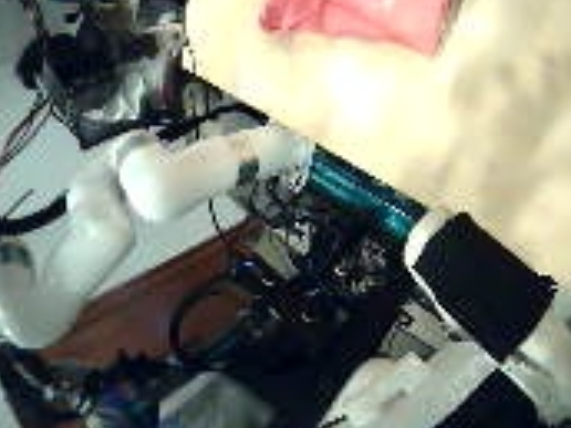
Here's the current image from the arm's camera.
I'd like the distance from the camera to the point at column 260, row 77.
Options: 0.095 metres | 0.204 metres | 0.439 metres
0.439 metres

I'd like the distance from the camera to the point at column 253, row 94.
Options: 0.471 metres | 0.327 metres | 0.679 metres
0.471 metres

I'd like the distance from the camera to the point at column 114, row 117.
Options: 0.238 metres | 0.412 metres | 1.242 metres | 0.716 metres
1.242 metres

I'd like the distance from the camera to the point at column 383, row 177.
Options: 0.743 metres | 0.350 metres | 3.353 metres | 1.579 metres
0.350 metres

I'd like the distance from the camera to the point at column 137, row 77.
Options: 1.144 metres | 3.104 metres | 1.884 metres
1.144 metres

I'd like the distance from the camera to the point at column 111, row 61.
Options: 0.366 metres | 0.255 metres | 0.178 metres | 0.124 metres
0.178 metres

